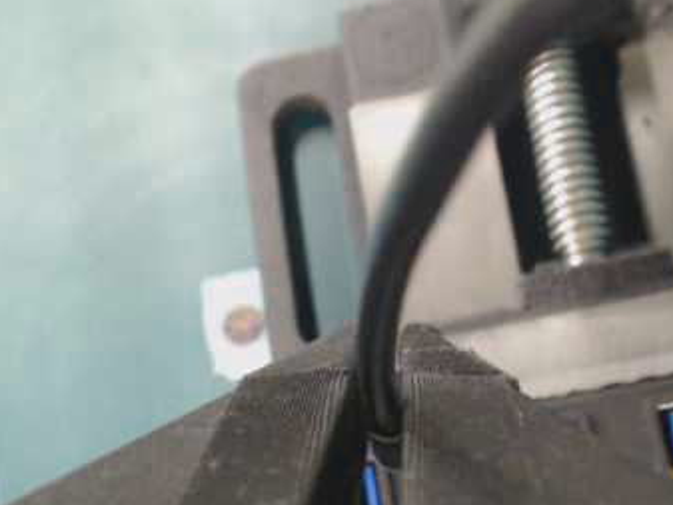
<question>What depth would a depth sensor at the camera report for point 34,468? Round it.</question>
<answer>It's 13in away.</answer>
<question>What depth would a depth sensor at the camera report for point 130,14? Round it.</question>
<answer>It's 15in away.</answer>
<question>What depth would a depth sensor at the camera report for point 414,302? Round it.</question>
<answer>It's 12in away.</answer>
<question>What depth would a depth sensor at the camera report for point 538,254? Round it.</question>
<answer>It's 12in away.</answer>
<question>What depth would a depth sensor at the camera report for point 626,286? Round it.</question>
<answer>It's 11in away.</answer>
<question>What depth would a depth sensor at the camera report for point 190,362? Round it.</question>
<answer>It's 13in away.</answer>
